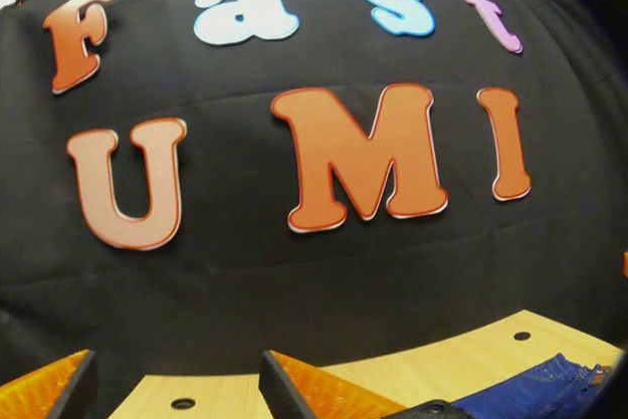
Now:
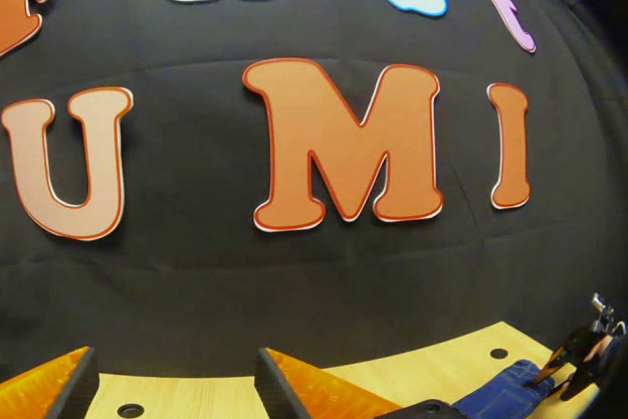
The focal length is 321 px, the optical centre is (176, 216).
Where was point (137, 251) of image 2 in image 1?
[188, 256]
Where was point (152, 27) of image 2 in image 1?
[194, 66]
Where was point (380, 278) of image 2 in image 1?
[401, 274]
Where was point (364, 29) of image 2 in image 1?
[365, 56]
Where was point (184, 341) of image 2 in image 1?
[231, 332]
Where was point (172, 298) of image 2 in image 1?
[220, 293]
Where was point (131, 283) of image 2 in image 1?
[186, 280]
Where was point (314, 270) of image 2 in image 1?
[339, 267]
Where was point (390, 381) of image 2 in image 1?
[420, 377]
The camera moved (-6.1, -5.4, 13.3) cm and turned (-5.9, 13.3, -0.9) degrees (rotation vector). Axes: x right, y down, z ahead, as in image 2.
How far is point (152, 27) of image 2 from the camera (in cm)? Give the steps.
Same point in image 1: (194, 66)
Lens distortion: too large to triangulate
Depth ≈ 48.3 cm
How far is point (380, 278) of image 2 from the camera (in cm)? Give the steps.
Same point in image 1: (401, 274)
Lens distortion: too large to triangulate
Depth ≈ 52.6 cm
